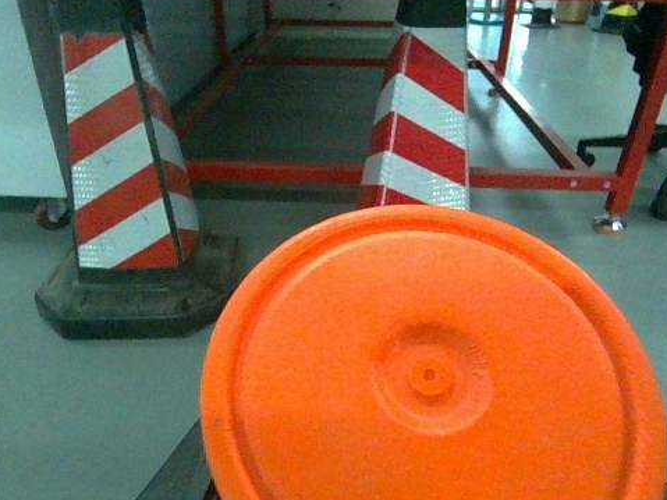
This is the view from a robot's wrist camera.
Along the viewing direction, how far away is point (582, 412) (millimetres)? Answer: ~63 mm
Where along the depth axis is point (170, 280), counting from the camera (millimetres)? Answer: ~1064 mm
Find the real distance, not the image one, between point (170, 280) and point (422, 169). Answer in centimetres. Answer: ~51.1 cm
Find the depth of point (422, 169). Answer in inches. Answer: ~40.2 in
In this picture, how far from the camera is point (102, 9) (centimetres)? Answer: ~88.4 cm
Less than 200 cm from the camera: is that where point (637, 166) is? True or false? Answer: True
